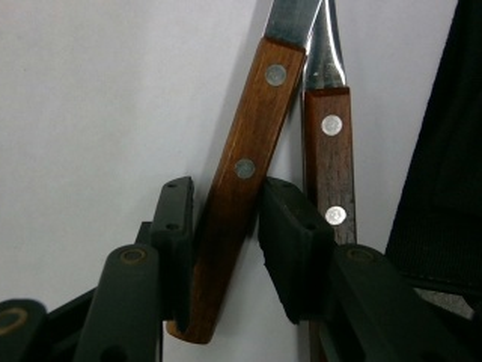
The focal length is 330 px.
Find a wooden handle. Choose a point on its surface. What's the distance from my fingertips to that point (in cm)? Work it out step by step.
Where the fingertips would meet: pixel (228, 203), depth ~ 11.4 cm
Wooden handle: pixel (279, 61), depth ~ 9.6 cm
Forward = object depth - fingertip depth = 9.6 - 11.4 = -1.8 cm
Right of the fingertips ~ 1.4 cm
Down from the fingertips ~ -4.3 cm
Straight-line distance = sqrt(forward**2 + right**2 + down**2) = sqrt((-1.8)**2 + 1.4**2 + (-4.3)**2) = 4.9 cm
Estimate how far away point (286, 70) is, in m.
0.097
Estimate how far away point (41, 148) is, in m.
0.110
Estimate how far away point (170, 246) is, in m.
0.069
